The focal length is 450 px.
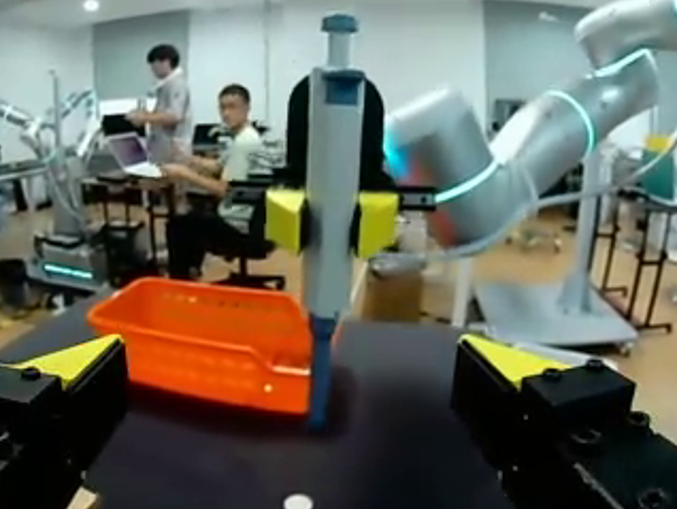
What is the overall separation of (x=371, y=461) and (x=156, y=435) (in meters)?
0.220

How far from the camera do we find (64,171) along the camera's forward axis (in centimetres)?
252.0

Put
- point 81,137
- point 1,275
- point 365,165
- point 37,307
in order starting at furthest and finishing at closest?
point 81,137, point 37,307, point 1,275, point 365,165

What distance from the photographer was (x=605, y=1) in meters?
3.986

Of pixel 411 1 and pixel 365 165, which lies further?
pixel 411 1

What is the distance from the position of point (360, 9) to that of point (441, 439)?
17.056ft

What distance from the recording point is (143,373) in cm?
50.3

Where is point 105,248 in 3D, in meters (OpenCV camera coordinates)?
(-1.386, 0.000, 2.462)

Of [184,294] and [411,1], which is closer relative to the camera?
[184,294]

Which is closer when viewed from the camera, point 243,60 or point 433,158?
point 433,158

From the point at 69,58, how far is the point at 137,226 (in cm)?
421.9

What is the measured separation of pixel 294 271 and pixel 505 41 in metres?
3.776

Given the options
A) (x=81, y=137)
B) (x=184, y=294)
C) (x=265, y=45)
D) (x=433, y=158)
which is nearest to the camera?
(x=433, y=158)

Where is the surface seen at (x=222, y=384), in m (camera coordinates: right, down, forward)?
(-0.125, 0.149, 0.483)

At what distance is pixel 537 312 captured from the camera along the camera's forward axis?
2.284m

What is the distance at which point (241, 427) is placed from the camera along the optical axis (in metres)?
0.459

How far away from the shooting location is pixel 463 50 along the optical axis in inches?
186.39

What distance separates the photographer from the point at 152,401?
481 millimetres

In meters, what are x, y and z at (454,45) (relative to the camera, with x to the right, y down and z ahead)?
(1.407, -2.355, 4.732)

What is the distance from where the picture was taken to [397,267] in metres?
2.322

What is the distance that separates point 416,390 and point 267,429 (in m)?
0.188

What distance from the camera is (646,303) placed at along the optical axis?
2.476m

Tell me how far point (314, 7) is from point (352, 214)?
5.174 metres
